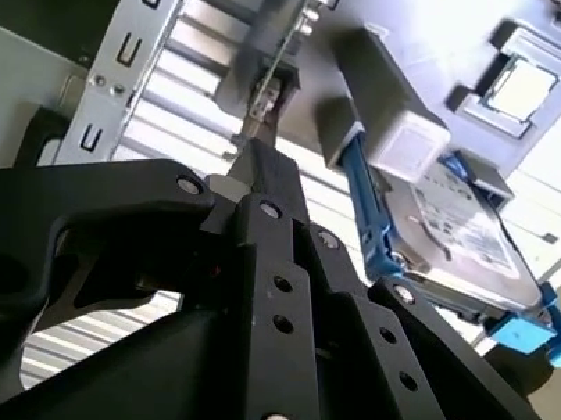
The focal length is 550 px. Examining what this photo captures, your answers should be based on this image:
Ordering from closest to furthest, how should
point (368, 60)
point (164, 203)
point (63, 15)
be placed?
point (164, 203)
point (63, 15)
point (368, 60)

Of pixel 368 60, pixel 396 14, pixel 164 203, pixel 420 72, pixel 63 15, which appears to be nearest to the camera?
pixel 164 203

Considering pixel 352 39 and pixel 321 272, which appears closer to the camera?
pixel 321 272

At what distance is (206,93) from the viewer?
36.8 cm

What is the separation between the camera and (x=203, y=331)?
84mm

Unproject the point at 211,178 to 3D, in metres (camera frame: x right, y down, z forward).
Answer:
(-0.017, -0.008, 0.132)

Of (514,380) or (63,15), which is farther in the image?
(514,380)

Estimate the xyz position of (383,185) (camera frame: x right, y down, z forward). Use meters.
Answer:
(0.058, -0.014, 0.314)

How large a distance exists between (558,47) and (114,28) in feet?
0.971

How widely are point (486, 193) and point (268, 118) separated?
0.173 m

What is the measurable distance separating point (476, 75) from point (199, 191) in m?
0.299

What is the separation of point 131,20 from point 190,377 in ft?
0.442

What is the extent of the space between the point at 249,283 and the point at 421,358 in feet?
0.139

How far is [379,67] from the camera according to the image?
29.2 cm

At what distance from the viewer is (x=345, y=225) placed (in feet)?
1.425

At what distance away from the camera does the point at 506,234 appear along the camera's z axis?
1.141 ft

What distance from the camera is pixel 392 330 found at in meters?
0.097

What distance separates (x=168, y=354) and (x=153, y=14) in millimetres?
130

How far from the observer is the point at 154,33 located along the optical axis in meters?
0.176

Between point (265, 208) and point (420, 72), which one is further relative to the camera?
point (420, 72)

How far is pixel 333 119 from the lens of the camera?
36.8 cm

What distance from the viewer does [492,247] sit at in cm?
32.1

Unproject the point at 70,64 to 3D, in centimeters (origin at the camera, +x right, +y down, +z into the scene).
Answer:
(-7.7, -5.4, 19.5)
